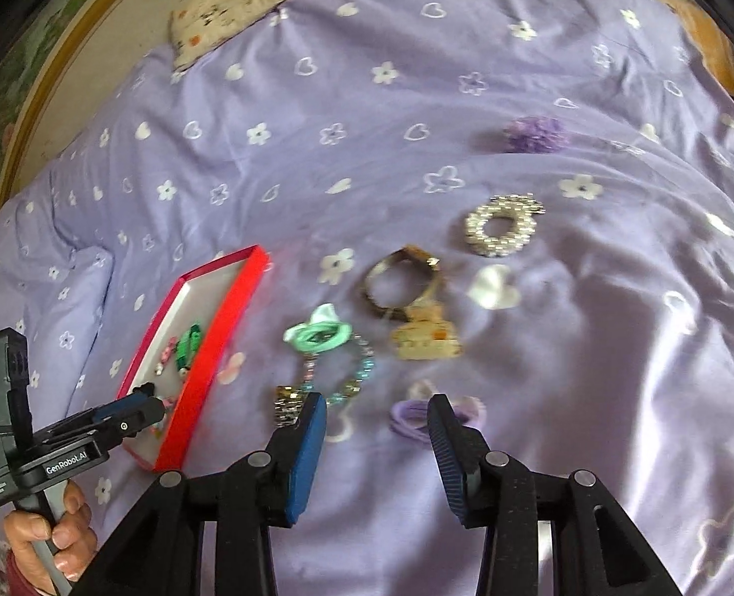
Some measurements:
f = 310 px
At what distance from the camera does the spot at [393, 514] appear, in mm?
125 mm.
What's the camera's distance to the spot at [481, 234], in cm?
22.6 cm.
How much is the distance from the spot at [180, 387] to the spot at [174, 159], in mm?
469 mm.
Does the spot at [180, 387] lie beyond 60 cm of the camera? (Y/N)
N.
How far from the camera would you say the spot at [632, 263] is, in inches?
6.0 in.
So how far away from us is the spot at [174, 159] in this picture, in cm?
49.3 cm.
